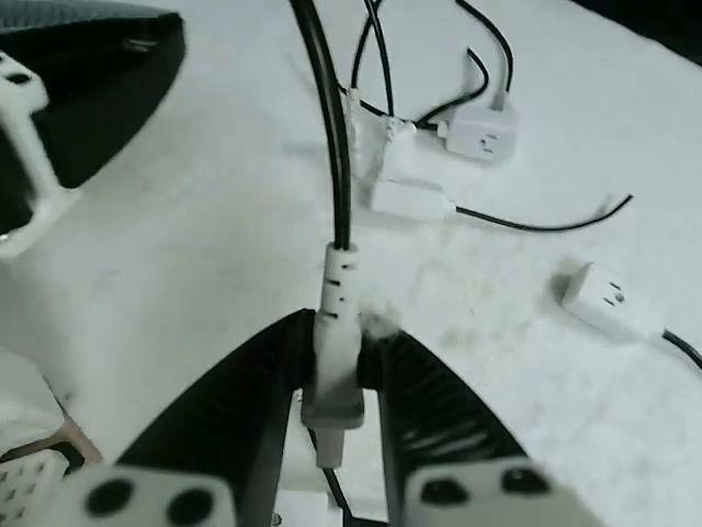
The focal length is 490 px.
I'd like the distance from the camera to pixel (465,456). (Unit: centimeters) Roughly 8.5 cm from the viewpoint.
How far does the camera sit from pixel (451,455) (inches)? The depth is 3.3 in.
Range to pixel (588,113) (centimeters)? About 38.6 cm from the camera.
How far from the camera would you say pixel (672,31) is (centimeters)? Its depth is about 42.2 cm.
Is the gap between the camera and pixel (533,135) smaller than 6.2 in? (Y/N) N
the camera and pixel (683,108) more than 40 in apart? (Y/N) N
